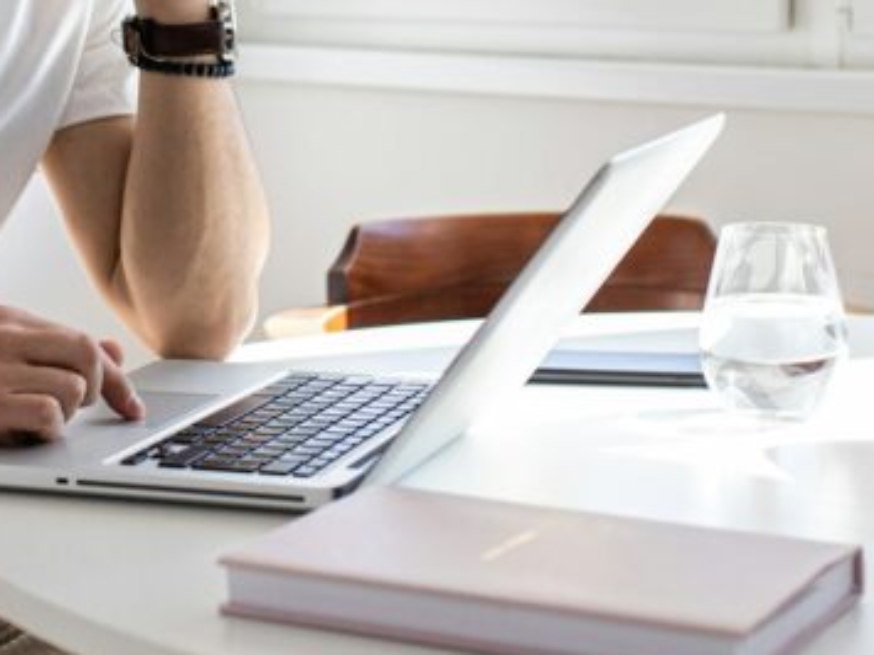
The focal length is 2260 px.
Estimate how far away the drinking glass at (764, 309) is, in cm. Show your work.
Edges: (773, 221), (773, 420)
True span ≈ 12.7 cm
Span in pixels = 420 - 221 = 199 px
Distance from the camera = focal length × true span / span in pixels = 2260 × 12.7 / 199 = 144.2 cm
